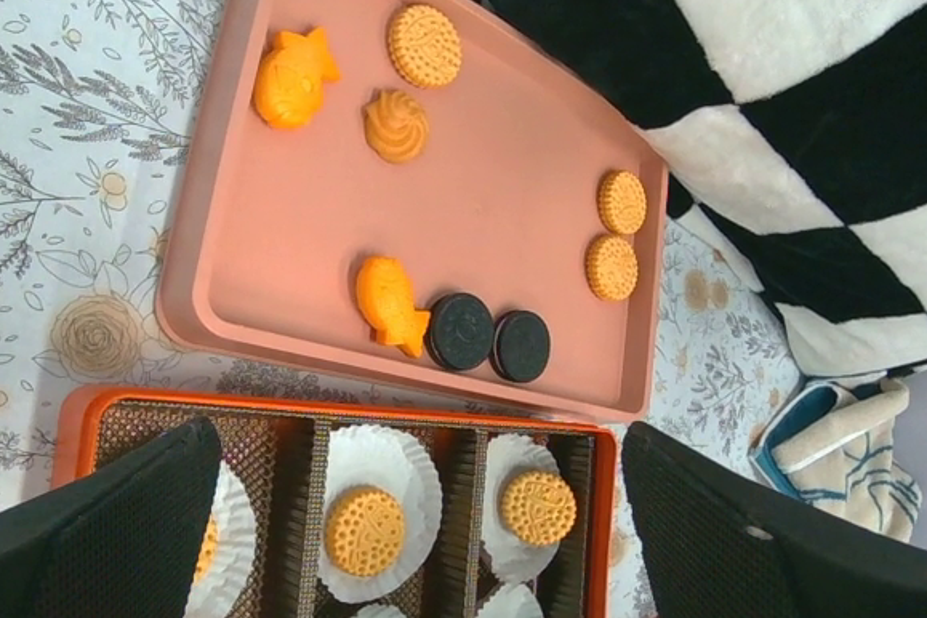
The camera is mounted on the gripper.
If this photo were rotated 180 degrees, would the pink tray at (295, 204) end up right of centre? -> Yes.
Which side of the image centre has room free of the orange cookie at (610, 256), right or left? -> Left.
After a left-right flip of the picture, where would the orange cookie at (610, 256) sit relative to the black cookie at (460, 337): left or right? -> Left.
